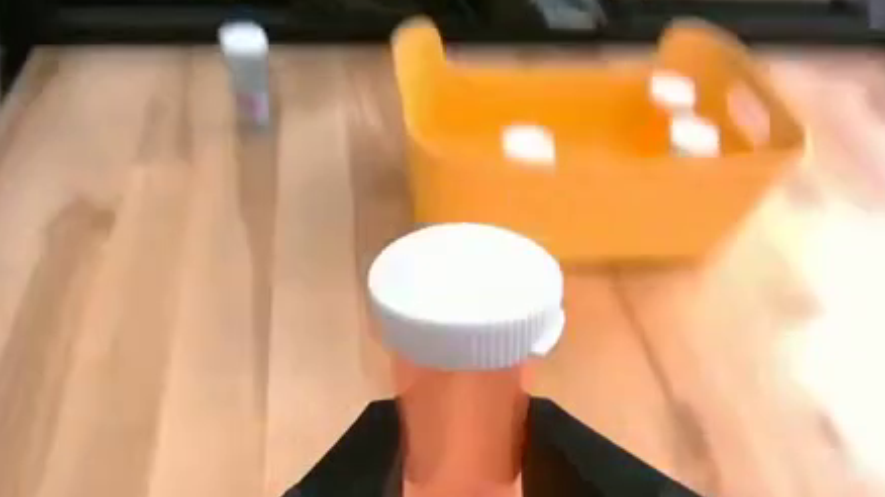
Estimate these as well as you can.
Would a gripper nudging the yellow bin at (613, 199) straight to the image's vertical midline push it right or left?
[A] right [B] left
[B] left
Would the bottle at (245, 45) have to move leftward in the image to sit directly above or below the white cap at (465, 279)?
[A] no [B] yes
[A] no
In the camera view, does sliding the bottle at (245, 45) toward the white cap at (465, 279) mean moving it right or left?
[A] right [B] left
[A] right
